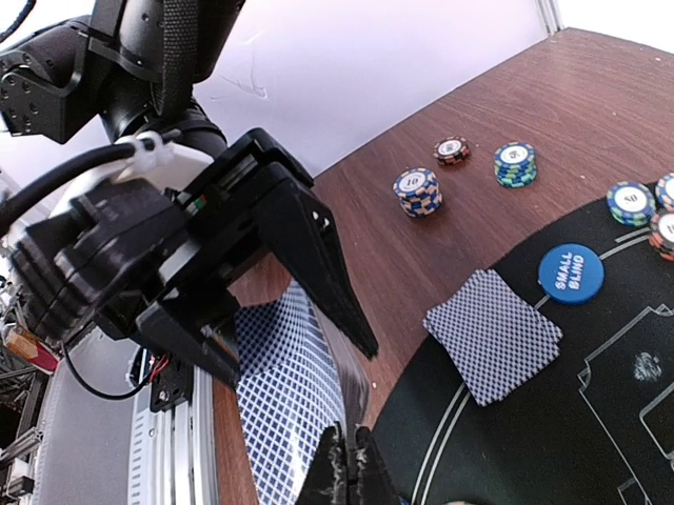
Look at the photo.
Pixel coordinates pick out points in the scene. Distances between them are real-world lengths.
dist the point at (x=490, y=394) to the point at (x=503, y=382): 0.011m
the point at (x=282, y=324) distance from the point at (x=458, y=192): 0.253m
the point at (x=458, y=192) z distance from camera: 0.335m
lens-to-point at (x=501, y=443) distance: 0.175m
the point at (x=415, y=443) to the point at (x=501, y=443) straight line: 0.056m
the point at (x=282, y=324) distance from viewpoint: 0.141m
